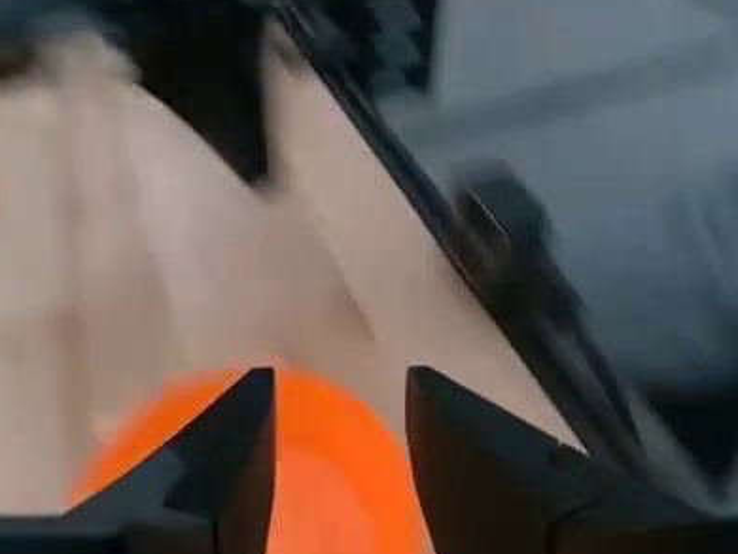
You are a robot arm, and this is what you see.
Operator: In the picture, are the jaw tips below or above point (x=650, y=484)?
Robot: In the picture, the jaw tips are above point (x=650, y=484).
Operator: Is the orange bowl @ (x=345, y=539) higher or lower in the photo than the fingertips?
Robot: In the photo, the orange bowl @ (x=345, y=539) appears lower than the fingertips.
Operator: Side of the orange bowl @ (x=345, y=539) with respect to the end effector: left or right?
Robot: Hmm, right.
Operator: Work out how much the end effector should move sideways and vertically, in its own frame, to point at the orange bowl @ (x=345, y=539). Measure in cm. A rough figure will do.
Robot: It's 1 cm to the right and 11 cm down in the gripper's frame.
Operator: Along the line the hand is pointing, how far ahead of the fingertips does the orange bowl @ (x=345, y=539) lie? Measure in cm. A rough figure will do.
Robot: Looks like 9 cm.
